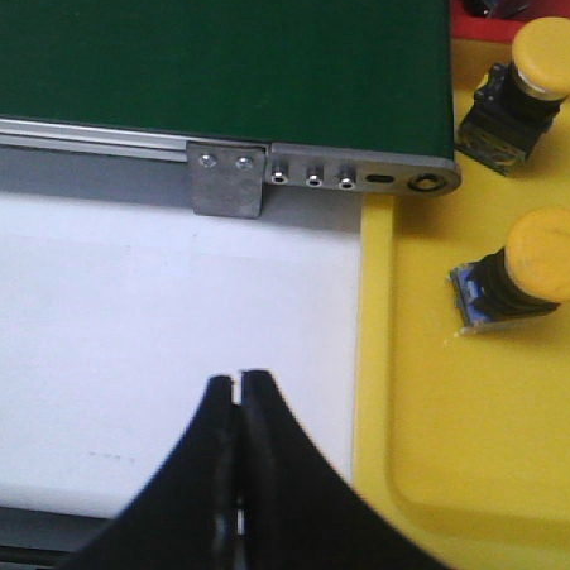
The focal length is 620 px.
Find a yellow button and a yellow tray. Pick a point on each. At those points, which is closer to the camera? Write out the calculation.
Yellow button: at (557, 259), depth: about 23.3 cm
Yellow tray: at (501, 442), depth: about 28.1 cm
Comparison: 23.3 < 28.1
Closer to the camera: yellow button
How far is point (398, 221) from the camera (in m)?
0.315
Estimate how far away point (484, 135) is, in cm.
31.3
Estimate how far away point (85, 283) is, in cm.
30.4
